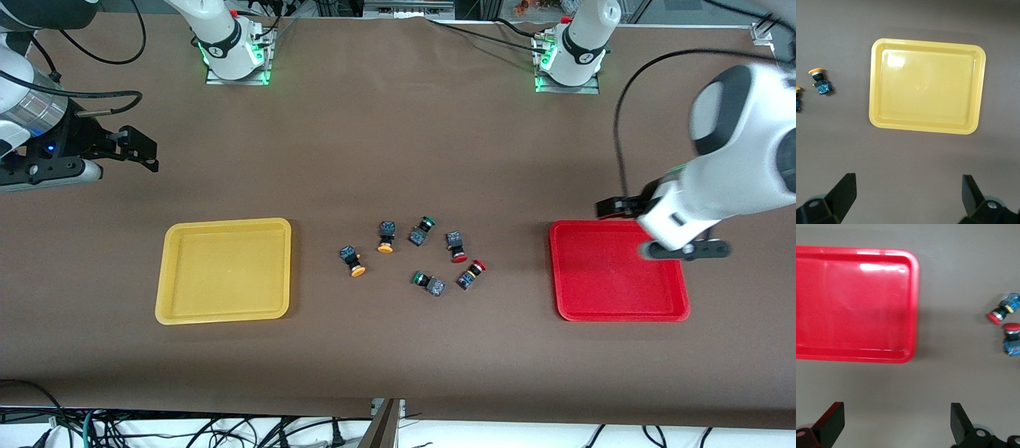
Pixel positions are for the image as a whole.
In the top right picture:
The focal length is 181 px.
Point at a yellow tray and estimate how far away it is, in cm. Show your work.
Position in the image: (877, 84)
Edge pixels: (870, 82), (982, 90)
Span in the image = sqrt((982 - 870)**2 + (90 - 82)**2) = 112 px
Physical span ~ 33.7 cm
Distance from the camera = focal length * physical span / span in the image = 181 * 33.7 / 112 = 54.5 cm
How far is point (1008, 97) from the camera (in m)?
0.561
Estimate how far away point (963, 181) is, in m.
0.143
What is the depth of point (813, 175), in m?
0.609
